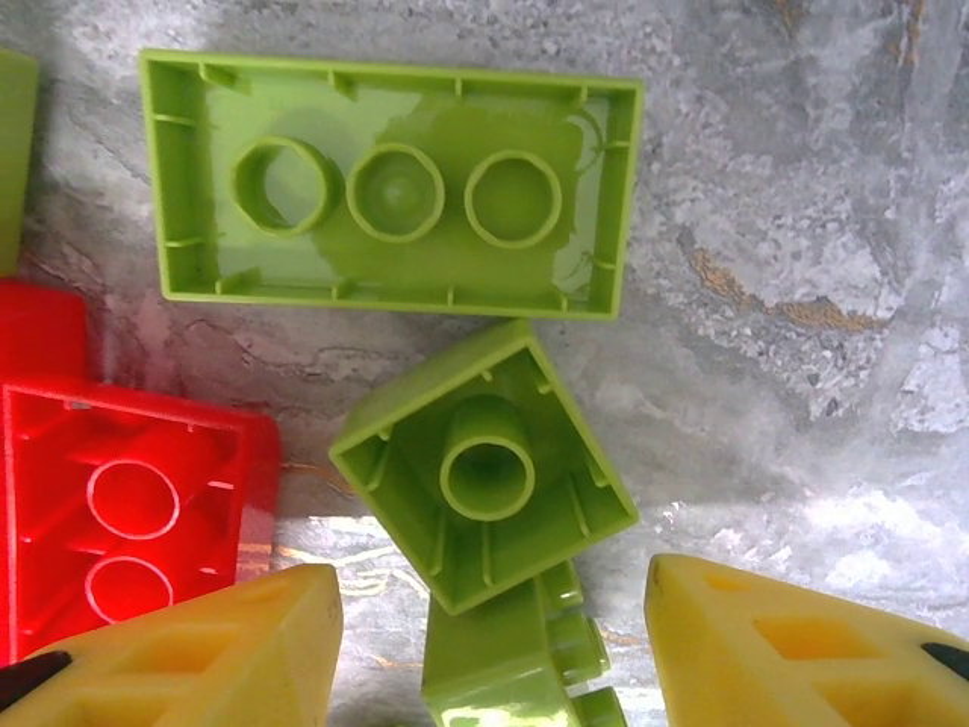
**After turning the printed photo 360 degrees, which side of the lime green lego located at (321, 182) is the green square brick located at (503, 659) on, right or left?**
Right

**With the origin at the lime green lego located at (321, 182) and x increasing to the left in the image, is the green square brick located at (503, 659)'s x coordinate positive or negative?**
Negative

